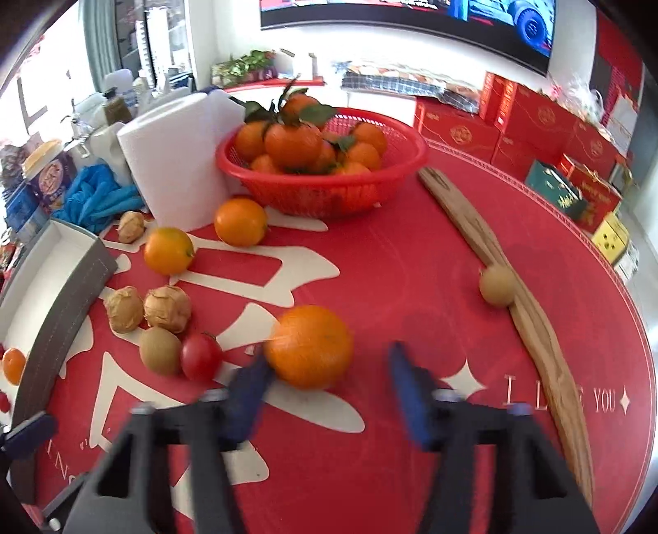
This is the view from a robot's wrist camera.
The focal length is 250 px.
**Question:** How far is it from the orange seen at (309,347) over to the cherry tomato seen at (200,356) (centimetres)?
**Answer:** about 5.4 centimetres

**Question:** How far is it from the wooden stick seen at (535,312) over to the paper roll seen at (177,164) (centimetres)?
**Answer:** about 26.0 centimetres

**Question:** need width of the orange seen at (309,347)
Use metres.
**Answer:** about 0.035 metres

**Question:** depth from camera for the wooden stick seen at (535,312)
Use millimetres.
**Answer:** about 126 millimetres

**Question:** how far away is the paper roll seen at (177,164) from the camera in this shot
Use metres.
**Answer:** about 0.138 metres

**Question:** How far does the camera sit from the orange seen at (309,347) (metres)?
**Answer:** about 0.095 metres

